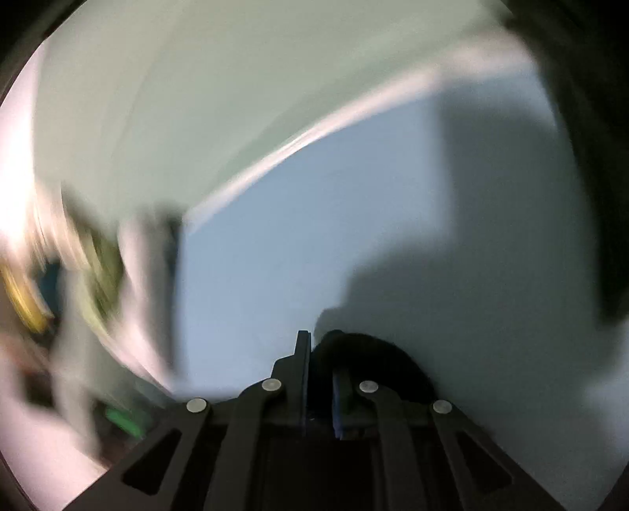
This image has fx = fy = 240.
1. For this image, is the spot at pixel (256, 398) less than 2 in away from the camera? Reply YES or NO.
NO
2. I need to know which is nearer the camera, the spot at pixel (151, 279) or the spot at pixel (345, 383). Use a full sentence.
Of the spot at pixel (151, 279) and the spot at pixel (345, 383), nearest the camera position is the spot at pixel (345, 383).
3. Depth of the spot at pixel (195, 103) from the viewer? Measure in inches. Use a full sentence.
Along the camera's viewing axis, the spot at pixel (195, 103) is 6.8 in out.
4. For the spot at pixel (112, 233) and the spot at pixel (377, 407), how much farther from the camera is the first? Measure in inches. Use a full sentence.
Depth-wise, the spot at pixel (112, 233) exceeds the spot at pixel (377, 407) by 8.1 in.
